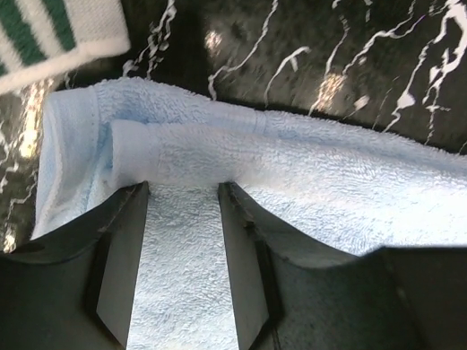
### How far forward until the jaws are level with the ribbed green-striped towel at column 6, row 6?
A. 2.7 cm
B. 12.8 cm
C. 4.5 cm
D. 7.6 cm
A.

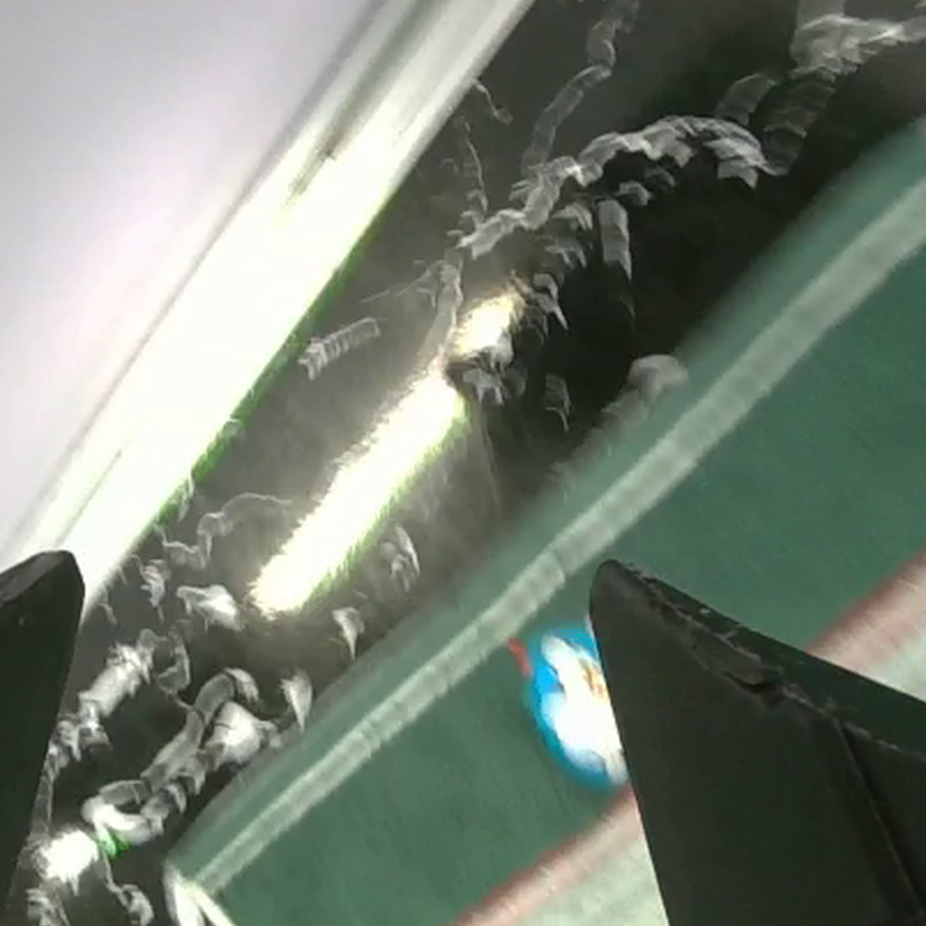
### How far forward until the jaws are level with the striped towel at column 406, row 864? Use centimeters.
1.6 cm

